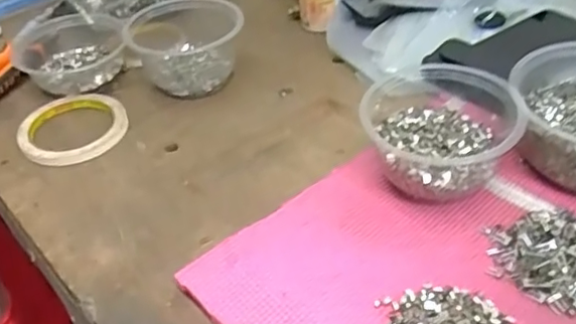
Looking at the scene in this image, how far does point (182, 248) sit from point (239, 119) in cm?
15.4

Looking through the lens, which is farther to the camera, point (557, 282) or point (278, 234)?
point (278, 234)

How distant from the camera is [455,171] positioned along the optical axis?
43.1 cm

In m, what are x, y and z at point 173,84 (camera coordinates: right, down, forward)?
(-0.114, -0.078, 0.600)

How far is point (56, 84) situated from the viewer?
1.960ft

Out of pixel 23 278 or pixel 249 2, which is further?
pixel 23 278

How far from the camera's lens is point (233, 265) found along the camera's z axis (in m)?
0.42

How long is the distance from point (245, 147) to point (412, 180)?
15.9 centimetres

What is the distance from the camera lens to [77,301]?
42.3cm

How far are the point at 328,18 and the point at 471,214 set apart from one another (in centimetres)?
31.2

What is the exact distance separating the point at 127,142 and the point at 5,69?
16.5 centimetres

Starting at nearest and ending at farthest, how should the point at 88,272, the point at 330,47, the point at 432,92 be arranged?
the point at 88,272 → the point at 432,92 → the point at 330,47

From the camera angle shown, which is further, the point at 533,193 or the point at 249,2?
the point at 249,2

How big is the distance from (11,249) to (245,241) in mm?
720

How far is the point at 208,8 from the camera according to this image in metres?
0.63

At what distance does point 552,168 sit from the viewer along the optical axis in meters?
0.44

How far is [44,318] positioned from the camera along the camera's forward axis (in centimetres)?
111.0

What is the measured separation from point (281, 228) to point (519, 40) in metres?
0.34

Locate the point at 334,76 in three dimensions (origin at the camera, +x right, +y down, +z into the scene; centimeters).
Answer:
(4.7, -8.6, 61.1)

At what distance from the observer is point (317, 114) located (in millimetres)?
570

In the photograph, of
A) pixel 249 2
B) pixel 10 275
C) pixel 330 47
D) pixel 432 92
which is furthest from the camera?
pixel 10 275

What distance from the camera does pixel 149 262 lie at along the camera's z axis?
443 mm

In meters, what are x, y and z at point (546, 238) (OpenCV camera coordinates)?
(0.175, 0.052, 0.409)
